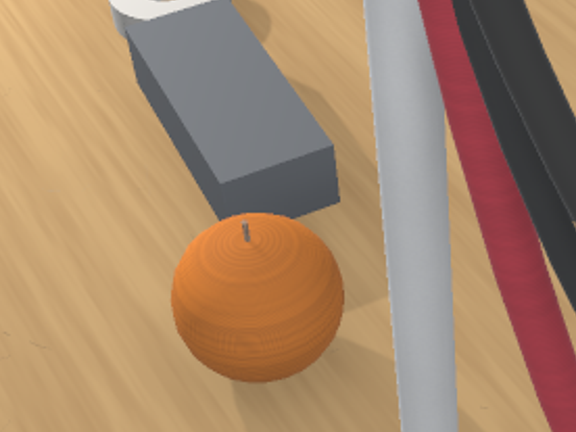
Compute the depth of the block @ (232, 113) in camera coordinates. (in inches) Leave out the unit.

28.7

Ranking the point at (410, 238) and the point at (353, 236) by distance from the camera, which comes out farther?

point at (353, 236)

what's the real distance the block @ (232, 113) to the point at (282, 32)
(in inches) Leave out the unit.

5.0

Tell me if the point at (303, 314) is farther away than the point at (282, 32).

No

